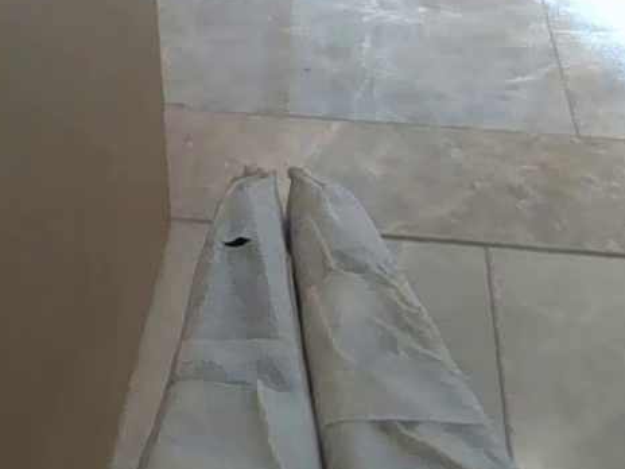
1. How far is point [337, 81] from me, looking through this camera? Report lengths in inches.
55.3
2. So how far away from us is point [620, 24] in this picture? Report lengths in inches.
61.9
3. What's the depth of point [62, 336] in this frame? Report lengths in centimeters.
65.9
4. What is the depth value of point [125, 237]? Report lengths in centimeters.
87.4
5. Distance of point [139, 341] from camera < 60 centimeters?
no
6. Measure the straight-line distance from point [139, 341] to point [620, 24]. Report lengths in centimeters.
104.6
